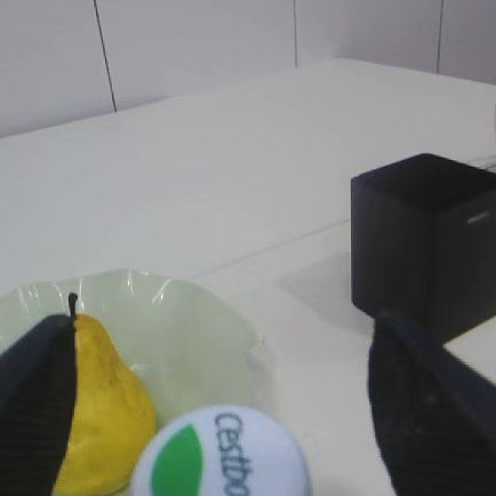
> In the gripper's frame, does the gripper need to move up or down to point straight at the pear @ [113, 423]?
It's down.
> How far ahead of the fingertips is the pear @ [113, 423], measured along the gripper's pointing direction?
Approx. 0.121 metres.
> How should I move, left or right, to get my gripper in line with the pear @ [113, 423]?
It's left for the pear @ [113, 423].
